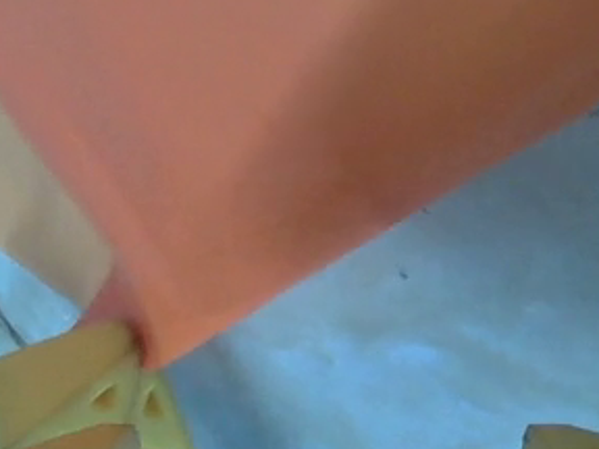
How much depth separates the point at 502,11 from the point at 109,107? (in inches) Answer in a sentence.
From the camera, the point at 109,107 is more distant than the point at 502,11 by 3.2in.
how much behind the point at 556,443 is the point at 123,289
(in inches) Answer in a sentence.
The point at 123,289 sits deeper in the scene than the point at 556,443, by 4.5in.
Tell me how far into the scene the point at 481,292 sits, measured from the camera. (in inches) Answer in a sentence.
The point at 481,292 has a depth from the camera of 4.5in.
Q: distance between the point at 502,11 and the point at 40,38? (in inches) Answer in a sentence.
The 3D distance between the point at 502,11 and the point at 40,38 comes to 4.4in.
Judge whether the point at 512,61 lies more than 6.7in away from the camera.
No.
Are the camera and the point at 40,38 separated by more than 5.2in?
Yes.
